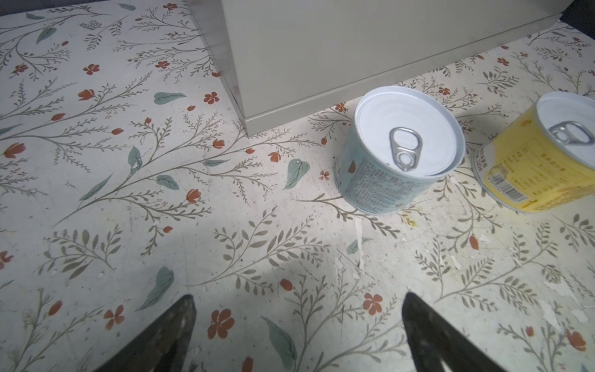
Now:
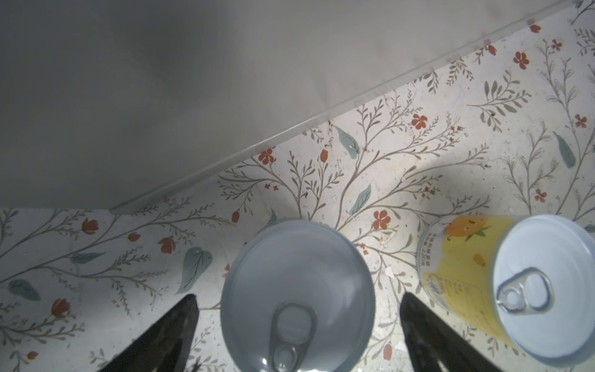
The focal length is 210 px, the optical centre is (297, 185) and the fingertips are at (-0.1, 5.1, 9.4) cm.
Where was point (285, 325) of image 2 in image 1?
[399, 139]
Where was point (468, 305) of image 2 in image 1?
[530, 162]
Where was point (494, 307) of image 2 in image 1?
[553, 140]
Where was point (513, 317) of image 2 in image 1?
[570, 146]
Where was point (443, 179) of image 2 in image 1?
[475, 122]
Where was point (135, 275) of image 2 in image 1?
[251, 175]
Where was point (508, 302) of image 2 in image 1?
[560, 138]
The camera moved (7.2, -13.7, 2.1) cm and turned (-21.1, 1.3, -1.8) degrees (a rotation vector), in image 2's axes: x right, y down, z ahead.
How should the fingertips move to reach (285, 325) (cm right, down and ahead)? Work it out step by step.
Same point in image 1: (399, 139)
Lens distortion: small
Without the rotation = (399, 139) rotated by (21.1, -1.3, 1.8) degrees = (412, 51)
Disparity in y = 51 - 325 = -274 px
Pixels from centre = 51 - 185 = -134 px
Depth = (focal length * move down - pixels from centre * move ahead) / disparity = (210 * (-13.7) - (-134) * 2.1) / (-274) = (-2877 - (-281.4)) / (-274) = -2595.6 / (-274) = 9.5 cm
Right of the camera ≈ -0.6 cm
Down from the camera ≈ 5.9 cm
From the fingertips = (right, down, depth) - fingertips = (-0.6, 5.9, 9.5) - (-0.1, 5.1, 9.4) = (-0.5, 0.8, 0.1) cm
Would closing now pinch that exact spot? yes
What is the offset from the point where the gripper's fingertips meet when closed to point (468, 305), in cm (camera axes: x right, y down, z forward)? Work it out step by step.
Same point in image 1: (530, 162)
Lens distortion: small
Without the rotation = (530, 162) rotated by (21.1, -1.3, 1.8) degrees = (546, 87)
Disparity in y = 87 - 305 = -218 px
Pixels from centre = 87 - 185 = -98 px
Depth = (focal length * move down - pixels from centre * move ahead) / disparity = (210 * (-13.7) - (-98) * 2.1) / (-218) = (-2877 - (-205.8)) / (-218) = -2671.2 / (-218) = 12.3 cm
Right of the camera ≈ 10.0 cm
Down from the camera ≈ 6.6 cm
From the fingertips = (right, down, depth) - fingertips = (10.0, 6.6, 12.3) - (-0.1, 5.1, 9.4) = (10.1, 1.5, 2.9) cm
Would closing now pinch that exact spot? no
